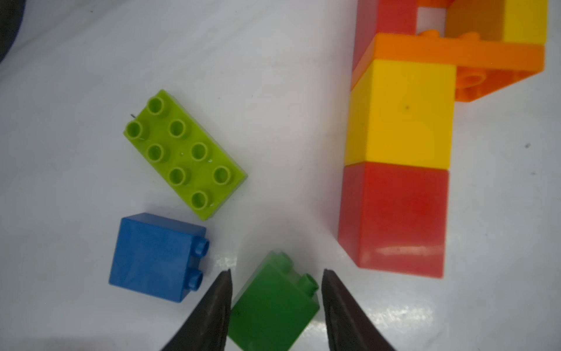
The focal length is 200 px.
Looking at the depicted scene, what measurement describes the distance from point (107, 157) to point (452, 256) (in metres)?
0.199

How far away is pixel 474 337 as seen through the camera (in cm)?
10.1

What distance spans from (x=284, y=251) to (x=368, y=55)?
97 millimetres

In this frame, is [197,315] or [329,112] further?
[329,112]

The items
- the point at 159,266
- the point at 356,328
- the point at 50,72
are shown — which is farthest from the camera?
the point at 50,72

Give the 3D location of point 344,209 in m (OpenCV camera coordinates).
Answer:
(0.034, 0.018, 0.099)

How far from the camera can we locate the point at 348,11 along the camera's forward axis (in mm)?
111

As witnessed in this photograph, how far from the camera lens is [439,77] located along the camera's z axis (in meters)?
0.076

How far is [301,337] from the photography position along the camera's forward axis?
0.346 feet

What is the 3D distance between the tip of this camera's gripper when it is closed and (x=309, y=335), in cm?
3.8

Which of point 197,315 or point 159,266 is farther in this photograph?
point 159,266

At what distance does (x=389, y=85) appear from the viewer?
0.253 ft

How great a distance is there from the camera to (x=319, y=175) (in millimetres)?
108

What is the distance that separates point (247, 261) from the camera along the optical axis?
0.109m

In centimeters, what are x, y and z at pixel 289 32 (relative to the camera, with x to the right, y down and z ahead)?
(0.7, -7.4, 11.2)

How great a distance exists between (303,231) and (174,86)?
0.108 m

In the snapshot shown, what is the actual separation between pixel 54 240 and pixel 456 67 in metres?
0.220

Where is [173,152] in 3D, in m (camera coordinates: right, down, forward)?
(-0.055, -0.009, 0.104)

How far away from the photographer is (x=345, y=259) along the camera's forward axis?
0.106 m

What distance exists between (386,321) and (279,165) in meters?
0.096

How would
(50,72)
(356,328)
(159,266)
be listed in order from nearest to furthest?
(356,328) → (159,266) → (50,72)

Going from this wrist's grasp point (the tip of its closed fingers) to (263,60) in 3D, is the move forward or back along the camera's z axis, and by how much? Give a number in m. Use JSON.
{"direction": "forward", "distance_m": 0.017}

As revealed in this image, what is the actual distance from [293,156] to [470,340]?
0.127 metres

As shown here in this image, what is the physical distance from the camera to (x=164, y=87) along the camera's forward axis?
11.5 cm

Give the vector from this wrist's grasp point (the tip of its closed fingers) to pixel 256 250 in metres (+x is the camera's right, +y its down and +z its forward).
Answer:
(-0.012, -0.009, 0.014)

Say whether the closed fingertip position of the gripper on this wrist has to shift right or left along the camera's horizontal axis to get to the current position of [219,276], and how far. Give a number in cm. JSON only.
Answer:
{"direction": "left", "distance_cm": 2.6}

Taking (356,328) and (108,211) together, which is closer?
(356,328)
